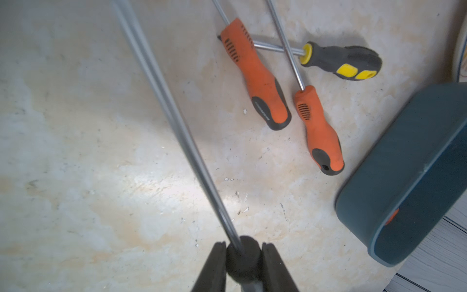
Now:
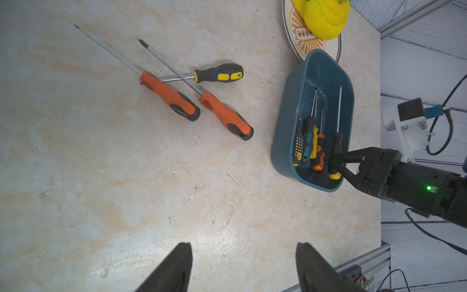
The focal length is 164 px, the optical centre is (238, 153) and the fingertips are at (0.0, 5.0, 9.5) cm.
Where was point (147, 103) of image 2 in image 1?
[216, 77]
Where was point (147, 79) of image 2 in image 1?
[235, 39]
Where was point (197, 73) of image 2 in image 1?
[313, 50]
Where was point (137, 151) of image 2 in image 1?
[180, 150]
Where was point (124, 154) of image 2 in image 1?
[161, 151]
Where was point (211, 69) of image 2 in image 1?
[336, 50]
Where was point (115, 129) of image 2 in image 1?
[158, 109]
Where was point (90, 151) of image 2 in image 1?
[112, 136]
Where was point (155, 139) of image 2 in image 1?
[210, 138]
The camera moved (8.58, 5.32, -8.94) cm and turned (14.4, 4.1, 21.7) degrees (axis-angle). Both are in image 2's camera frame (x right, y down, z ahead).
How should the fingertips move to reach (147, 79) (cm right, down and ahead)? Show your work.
In image 1: (235, 39)
Lens distortion: small
Corrected for the turn = (235, 39) rotated by (-14.4, -4.1, -21.7) degrees = (194, 100)
Disparity in x = 194 - 147 = 47 px
Pixels from centre = 194 - 238 = -44 px
Depth = (focal length × move right - pixels from centre × move ahead) / disparity = (164 × 8.58 - (-44) × (-8.94)) / 47 = (1407.12 - 393.36) / 47 = 1013.76 / 47 = 21.6 cm
Right of the camera ≈ -12.0 cm
Down from the camera ≈ -9.1 cm
Offset = (right, down, depth) - fingertips = (-12.0, -9.1, 21.6) - (0.0, 5.0, 9.5) = (-12.0, -14.1, 12.1) cm
Between the fingers? no
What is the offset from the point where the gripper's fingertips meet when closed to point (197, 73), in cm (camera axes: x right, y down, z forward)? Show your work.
In image 1: (313, 50)
Lens distortion: small
Corrected for the turn = (313, 50) rotated by (-14.4, -4.1, -21.7) degrees = (261, 87)
Disparity in x = 261 - 197 = 64 px
Pixels from centre = 261 - 238 = 23 px
Depth = (focal length × move right - pixels from centre × move ahead) / disparity = (164 × 8.58 - 23 × (-8.94)) / 64 = (1407.12 - (-205.62)) / 64 = 1612.74 / 64 = 25.2 cm
Right of the camera ≈ -6.3 cm
Down from the camera ≈ -11.6 cm
Offset = (right, down, depth) - fingertips = (-6.3, -11.6, 25.2) - (0.0, 5.0, 9.5) = (-6.3, -16.6, 15.7) cm
Between the fingers? no
